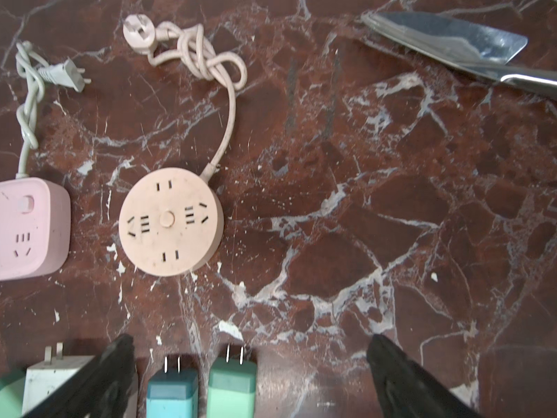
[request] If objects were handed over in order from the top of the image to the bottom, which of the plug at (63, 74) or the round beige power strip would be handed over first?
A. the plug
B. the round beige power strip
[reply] A
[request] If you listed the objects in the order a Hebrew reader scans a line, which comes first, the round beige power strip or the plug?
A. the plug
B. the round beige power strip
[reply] B
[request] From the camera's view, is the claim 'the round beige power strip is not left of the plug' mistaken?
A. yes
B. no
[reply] B
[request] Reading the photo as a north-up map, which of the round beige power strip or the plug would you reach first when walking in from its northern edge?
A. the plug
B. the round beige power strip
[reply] A
